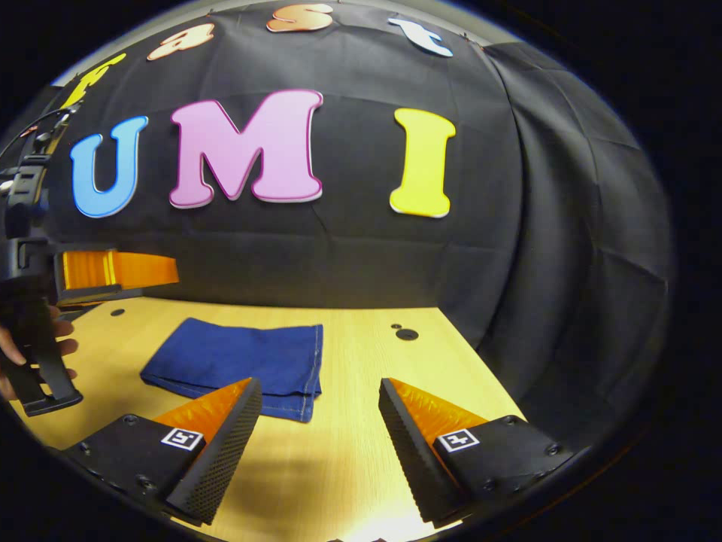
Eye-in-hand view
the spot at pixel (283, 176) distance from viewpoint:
45.4 cm
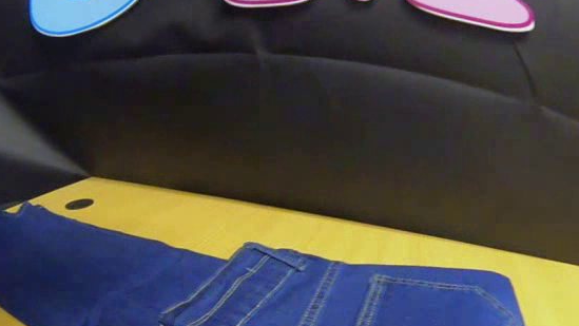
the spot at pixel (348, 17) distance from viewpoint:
36.3 cm
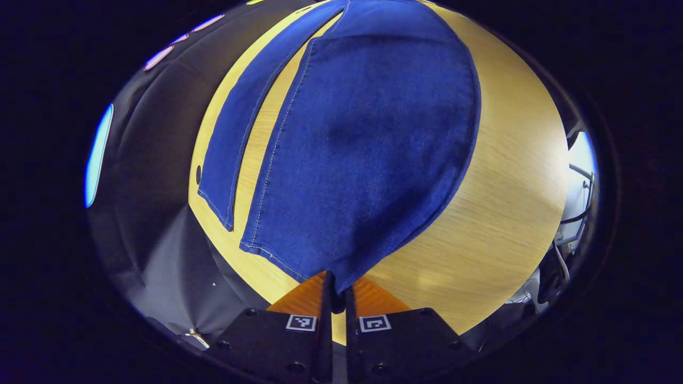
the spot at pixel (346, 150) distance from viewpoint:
12.3 cm
